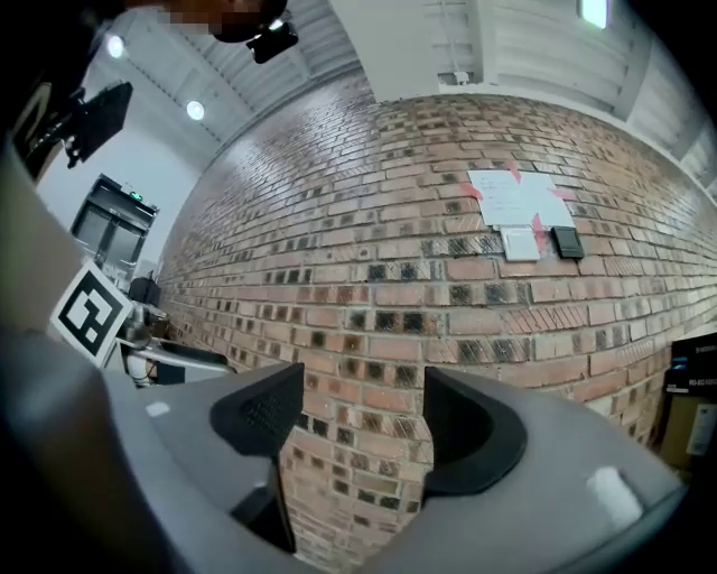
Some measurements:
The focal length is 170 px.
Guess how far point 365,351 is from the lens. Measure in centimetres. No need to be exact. Around 38 centimeters.
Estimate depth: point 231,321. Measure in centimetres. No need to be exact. Around 60 centimeters.
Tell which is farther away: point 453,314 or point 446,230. Point 446,230.
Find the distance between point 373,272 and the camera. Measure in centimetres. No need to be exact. Around 43 centimeters.
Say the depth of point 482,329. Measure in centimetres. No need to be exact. Around 31 centimeters.
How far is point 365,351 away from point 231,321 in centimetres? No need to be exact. Around 59 centimeters.
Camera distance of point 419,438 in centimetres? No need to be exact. Around 28 centimeters.
